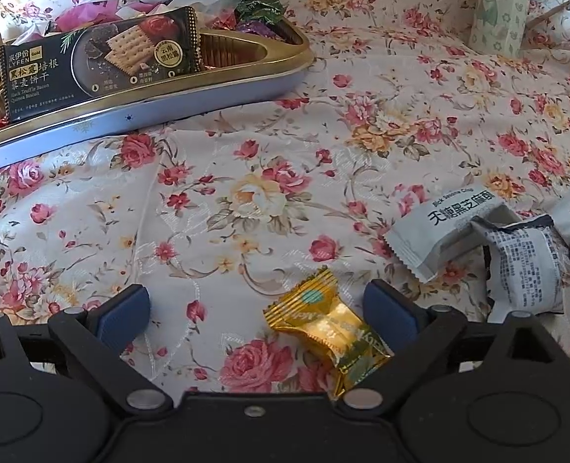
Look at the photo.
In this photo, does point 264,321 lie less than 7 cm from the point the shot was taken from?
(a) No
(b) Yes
a
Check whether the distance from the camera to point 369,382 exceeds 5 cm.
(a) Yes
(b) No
a
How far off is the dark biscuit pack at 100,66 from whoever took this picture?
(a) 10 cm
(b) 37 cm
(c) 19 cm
c
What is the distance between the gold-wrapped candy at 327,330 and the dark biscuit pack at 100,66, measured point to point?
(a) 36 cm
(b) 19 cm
b
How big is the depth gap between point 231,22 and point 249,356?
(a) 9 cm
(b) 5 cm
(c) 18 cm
a
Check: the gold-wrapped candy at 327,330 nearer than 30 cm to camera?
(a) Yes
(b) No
a
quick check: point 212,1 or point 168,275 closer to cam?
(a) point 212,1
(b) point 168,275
b
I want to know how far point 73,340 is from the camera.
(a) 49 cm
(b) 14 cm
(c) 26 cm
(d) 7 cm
d
